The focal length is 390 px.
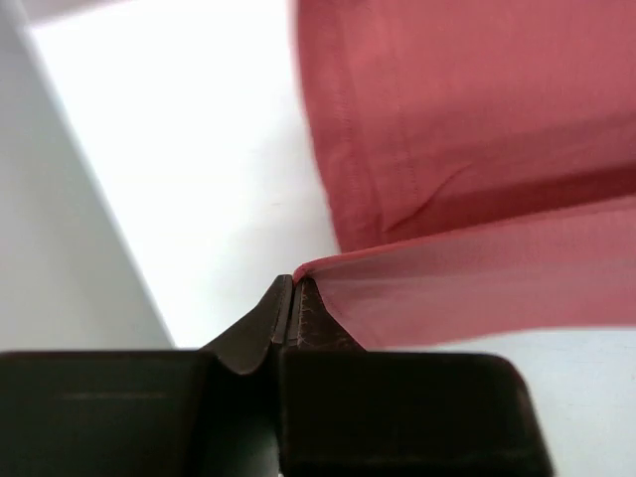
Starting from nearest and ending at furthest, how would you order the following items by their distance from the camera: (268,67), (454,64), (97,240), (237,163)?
(454,64)
(268,67)
(237,163)
(97,240)

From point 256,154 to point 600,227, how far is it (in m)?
0.176

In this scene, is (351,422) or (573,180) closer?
(351,422)

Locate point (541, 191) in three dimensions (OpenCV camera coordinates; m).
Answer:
(0.112, -0.025, 0.188)

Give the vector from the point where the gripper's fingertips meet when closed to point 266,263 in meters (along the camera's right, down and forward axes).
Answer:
(-0.023, -0.003, 0.107)

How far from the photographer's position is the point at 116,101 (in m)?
0.229

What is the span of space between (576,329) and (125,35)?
29.7cm

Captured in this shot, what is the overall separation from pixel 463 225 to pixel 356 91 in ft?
0.291

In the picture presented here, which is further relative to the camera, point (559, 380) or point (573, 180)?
point (559, 380)

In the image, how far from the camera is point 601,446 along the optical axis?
252 millimetres

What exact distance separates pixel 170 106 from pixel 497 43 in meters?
0.169

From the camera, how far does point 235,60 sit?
198mm

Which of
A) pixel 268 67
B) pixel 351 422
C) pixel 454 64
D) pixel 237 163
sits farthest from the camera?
pixel 237 163

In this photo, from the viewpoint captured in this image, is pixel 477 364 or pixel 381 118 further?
pixel 381 118

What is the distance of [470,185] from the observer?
0.643ft

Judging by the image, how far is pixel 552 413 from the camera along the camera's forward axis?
250 millimetres

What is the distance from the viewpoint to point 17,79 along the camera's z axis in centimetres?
24.1

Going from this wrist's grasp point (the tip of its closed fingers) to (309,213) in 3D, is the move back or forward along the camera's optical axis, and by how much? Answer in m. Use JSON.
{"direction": "forward", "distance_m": 0.080}

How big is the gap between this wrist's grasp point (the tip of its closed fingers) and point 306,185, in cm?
8.7

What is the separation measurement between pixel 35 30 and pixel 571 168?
295 mm

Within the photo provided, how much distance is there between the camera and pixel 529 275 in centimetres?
19.8

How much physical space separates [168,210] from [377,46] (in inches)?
6.40

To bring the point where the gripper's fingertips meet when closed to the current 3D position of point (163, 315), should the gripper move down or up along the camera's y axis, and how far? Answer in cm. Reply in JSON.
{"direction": "down", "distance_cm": 4.2}

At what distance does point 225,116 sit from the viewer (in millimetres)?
214

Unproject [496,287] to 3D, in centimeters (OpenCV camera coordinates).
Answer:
(9.8, 2.4, 20.5)

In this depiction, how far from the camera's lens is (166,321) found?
12.28 inches

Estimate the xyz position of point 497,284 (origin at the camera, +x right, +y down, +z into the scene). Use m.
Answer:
(0.098, 0.022, 0.204)
